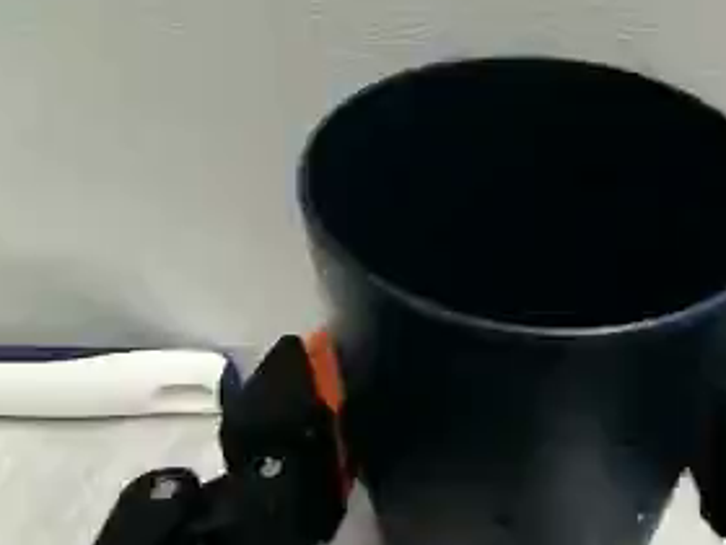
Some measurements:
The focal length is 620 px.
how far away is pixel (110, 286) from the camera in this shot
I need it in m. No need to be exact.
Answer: 0.26 m.
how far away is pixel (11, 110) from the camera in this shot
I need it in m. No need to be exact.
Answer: 0.22 m.
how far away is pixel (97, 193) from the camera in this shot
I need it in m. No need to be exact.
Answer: 0.23 m.
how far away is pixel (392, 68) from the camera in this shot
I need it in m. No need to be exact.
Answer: 0.17 m.
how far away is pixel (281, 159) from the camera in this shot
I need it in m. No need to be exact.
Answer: 0.20 m.
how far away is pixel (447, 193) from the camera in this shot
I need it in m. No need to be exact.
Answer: 0.15 m.
